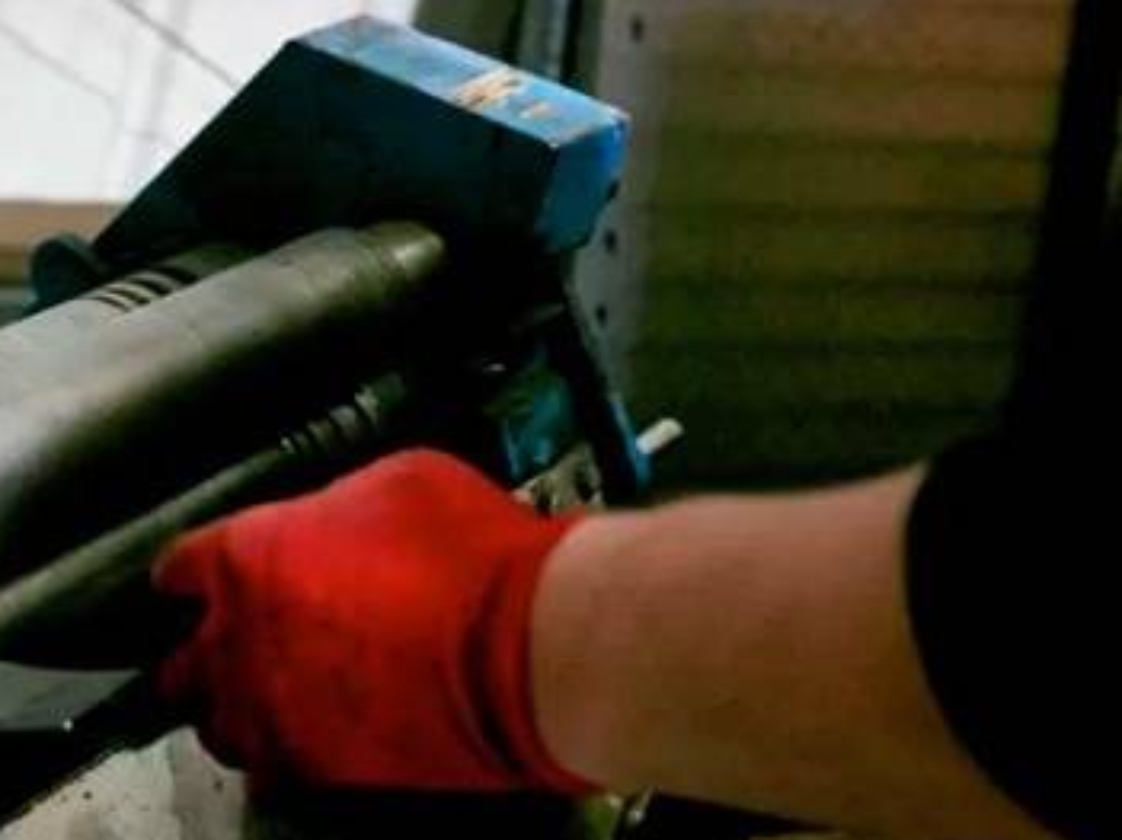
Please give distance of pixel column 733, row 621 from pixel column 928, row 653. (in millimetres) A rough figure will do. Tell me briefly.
56 mm or so.

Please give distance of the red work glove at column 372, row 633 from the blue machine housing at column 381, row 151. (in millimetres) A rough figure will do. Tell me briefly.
358 mm or so.

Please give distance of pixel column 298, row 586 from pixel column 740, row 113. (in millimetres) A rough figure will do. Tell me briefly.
1007 mm or so.

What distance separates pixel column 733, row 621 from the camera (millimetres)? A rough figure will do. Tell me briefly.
The camera is 893 mm from pixel column 733, row 621.

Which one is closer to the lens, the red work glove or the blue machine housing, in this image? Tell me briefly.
Looks like the red work glove.

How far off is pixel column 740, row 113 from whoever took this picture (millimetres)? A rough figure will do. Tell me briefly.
Maybe 1936 mm.

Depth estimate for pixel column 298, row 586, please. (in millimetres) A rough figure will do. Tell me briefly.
That's 1000 mm.

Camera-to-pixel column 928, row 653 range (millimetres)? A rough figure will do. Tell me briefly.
Depth: 865 mm.

